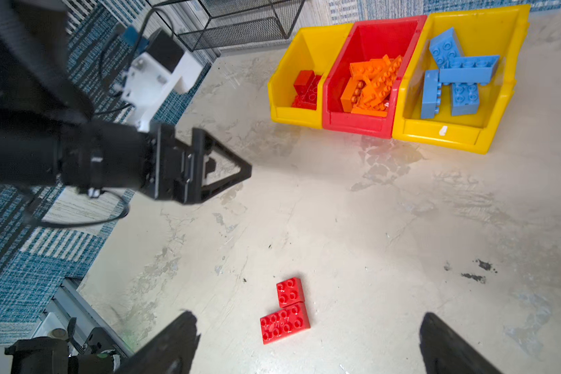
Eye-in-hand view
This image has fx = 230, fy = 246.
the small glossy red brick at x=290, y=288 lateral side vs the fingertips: left
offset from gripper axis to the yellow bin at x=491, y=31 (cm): right 26 / up 14
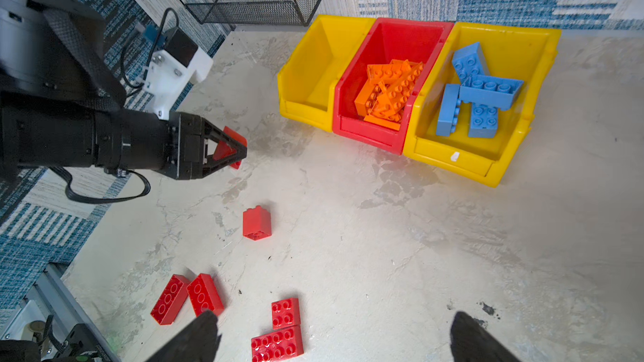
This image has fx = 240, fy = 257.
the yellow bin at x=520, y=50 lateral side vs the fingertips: right
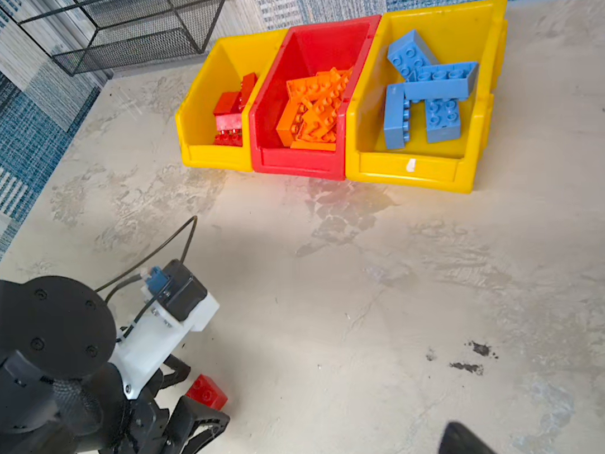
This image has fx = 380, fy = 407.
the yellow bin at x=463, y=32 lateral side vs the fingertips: right
